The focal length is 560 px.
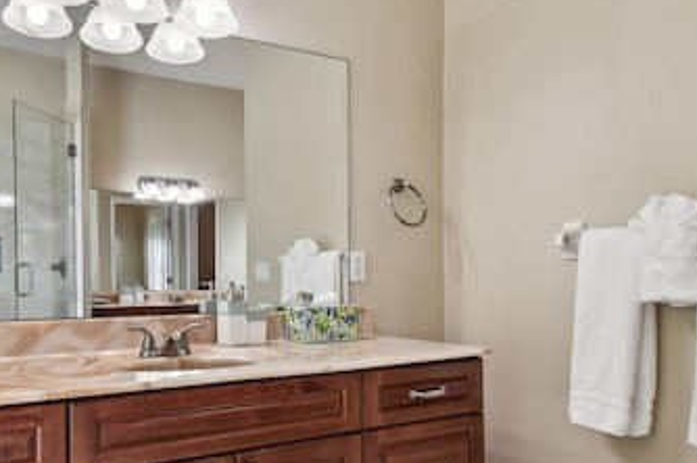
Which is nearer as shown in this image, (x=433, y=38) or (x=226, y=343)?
(x=226, y=343)

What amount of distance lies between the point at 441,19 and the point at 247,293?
1.46 meters

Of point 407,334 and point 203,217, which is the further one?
point 407,334

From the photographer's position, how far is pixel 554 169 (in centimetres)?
216

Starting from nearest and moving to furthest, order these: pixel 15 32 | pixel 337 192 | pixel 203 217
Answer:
pixel 15 32 < pixel 203 217 < pixel 337 192

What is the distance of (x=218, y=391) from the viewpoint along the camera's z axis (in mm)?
1168

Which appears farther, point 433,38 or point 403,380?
point 433,38

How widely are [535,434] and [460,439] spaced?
2.06 feet

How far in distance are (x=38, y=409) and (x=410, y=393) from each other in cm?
96

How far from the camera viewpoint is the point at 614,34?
2.05 metres

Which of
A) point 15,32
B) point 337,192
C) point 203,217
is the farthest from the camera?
point 337,192

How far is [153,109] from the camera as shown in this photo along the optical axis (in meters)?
1.72

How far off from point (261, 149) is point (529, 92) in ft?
3.28

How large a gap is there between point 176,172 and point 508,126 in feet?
4.18

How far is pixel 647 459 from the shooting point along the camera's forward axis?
1835 millimetres

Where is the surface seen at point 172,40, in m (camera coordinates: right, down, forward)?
(-0.56, -0.59, 1.74)

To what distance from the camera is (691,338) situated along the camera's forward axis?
1.79 metres

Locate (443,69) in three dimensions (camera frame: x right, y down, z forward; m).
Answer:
(0.36, -0.66, 2.56)

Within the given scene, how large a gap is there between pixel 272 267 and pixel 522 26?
50.4 inches

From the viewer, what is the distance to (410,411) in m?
1.52

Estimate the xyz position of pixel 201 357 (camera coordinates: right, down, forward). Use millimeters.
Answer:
(-418, 356, 1482)

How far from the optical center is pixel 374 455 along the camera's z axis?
1.42 m

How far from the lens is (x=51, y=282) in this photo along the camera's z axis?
4.80 feet
